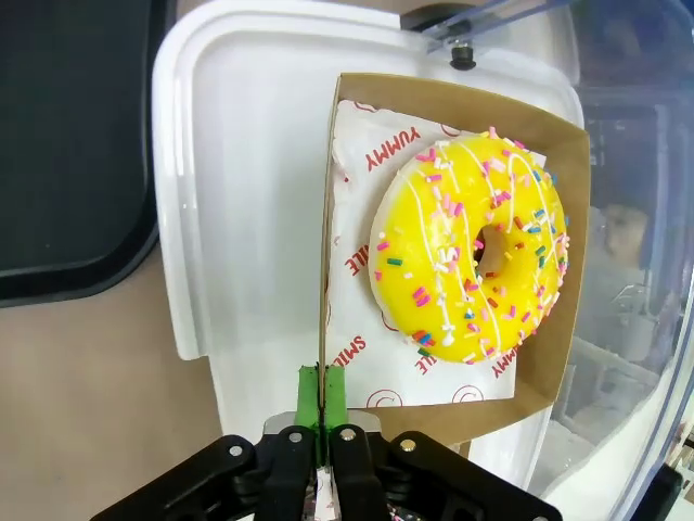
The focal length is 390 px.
camera range to point (363, 426) (millimetres)	110
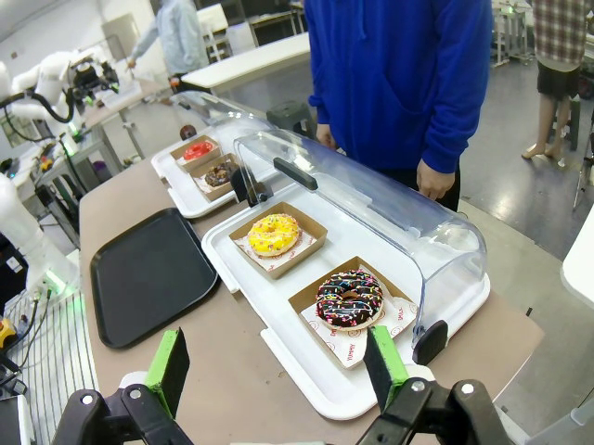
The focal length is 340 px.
camera range to point (429, 304) (millimetres)	334
